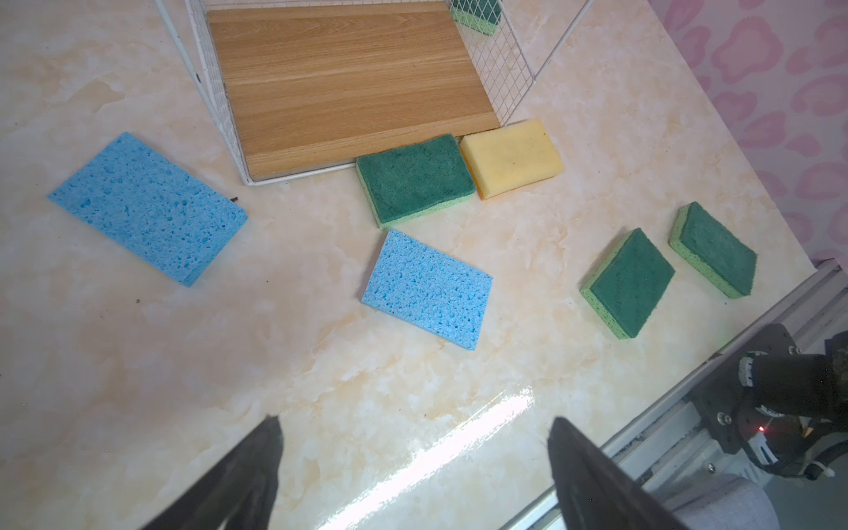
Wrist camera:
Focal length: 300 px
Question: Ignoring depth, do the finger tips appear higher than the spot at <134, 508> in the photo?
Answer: yes

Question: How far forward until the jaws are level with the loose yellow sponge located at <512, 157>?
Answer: 30.3 cm

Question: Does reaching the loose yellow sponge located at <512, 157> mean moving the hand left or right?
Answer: right

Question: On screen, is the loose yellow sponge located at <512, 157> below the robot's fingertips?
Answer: no

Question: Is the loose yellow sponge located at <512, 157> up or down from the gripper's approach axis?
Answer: up

